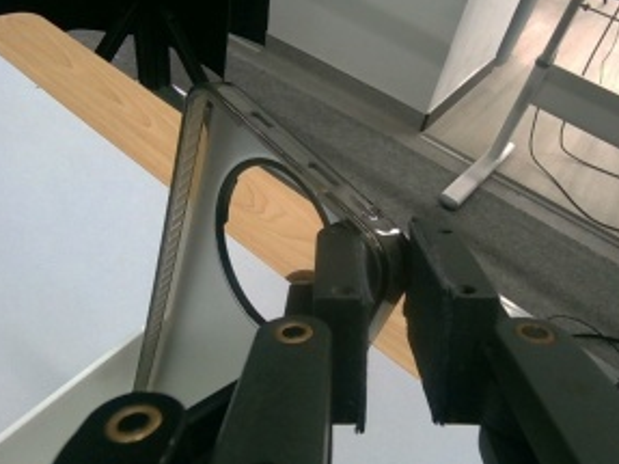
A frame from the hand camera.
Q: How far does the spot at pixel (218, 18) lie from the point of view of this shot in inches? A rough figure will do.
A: Around 55in.
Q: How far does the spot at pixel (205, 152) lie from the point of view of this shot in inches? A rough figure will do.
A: Around 5in.
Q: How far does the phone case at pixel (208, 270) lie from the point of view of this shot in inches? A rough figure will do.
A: Around 6in.
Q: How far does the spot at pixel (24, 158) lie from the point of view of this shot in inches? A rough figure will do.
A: Around 16in.
